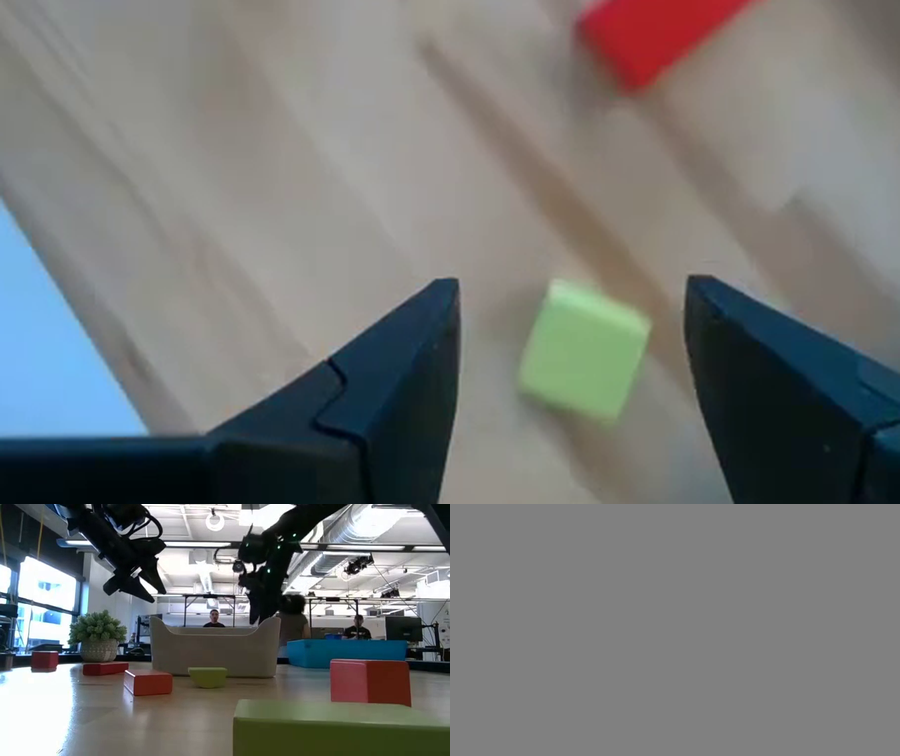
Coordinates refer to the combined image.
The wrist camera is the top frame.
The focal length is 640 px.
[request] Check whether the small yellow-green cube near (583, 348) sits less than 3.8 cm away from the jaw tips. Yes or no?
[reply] No.
